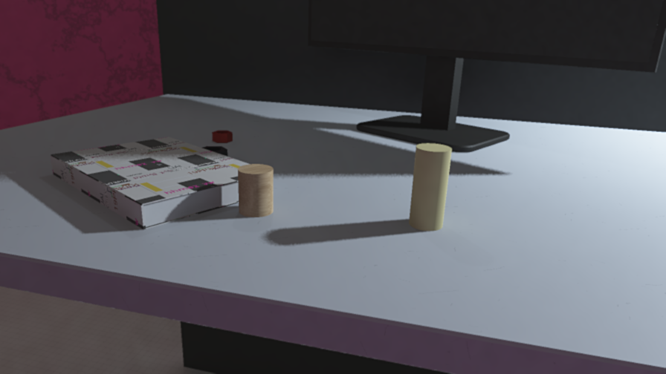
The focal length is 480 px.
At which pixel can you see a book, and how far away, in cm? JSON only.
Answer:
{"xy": [152, 179], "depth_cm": 45.7}

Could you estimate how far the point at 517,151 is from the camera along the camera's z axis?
0.72 metres

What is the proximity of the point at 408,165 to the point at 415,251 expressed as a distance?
25.7 centimetres

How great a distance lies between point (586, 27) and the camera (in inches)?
24.37

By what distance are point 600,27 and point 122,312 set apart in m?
1.62

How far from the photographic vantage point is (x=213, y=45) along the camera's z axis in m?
1.08

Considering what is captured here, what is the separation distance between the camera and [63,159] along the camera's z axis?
51.0 centimetres

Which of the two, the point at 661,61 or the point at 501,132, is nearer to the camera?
the point at 501,132

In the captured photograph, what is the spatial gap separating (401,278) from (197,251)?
0.16 m

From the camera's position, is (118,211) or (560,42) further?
(560,42)

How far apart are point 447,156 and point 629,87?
70.2 centimetres

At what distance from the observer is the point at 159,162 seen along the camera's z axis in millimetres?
513

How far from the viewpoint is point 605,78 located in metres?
0.91

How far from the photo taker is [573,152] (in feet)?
2.38

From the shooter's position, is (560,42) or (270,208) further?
(560,42)

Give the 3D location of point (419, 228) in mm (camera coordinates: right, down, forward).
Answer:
(77, 36, 422)

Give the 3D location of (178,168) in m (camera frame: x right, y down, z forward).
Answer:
(-0.160, -0.019, 0.492)

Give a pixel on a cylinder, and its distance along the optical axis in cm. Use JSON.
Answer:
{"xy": [256, 190], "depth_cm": 42.7}

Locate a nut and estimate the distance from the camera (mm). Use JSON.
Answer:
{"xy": [222, 136], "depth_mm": 697}

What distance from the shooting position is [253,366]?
1.33 meters
